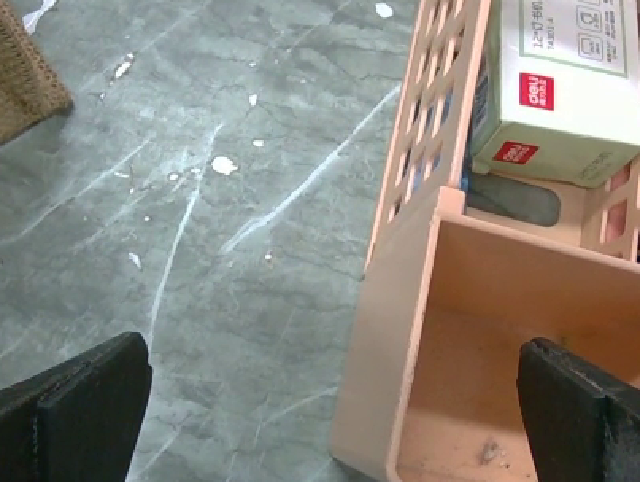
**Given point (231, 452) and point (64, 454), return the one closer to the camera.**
point (64, 454)

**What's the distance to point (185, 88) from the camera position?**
about 23.9 centimetres

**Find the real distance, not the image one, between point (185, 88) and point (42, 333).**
about 10.1 centimetres

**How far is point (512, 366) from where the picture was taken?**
about 22.4 centimetres

